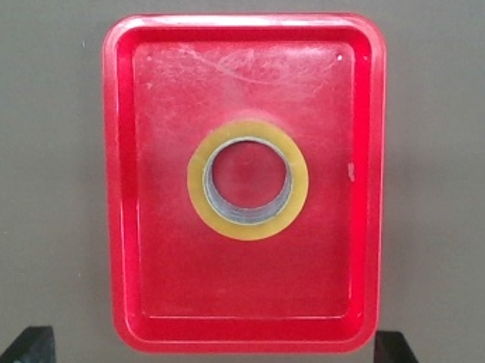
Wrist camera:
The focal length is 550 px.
Exercise: find the lateral displacement from the fingertips to the tray at [132, 283].
For the tray at [132, 283]: 11.1 cm to the left.
Along the gripper's pointing direction, how far is the fingertip plane from the tray at [132, 283]?
Roughly 38.0 cm ahead of the tips.
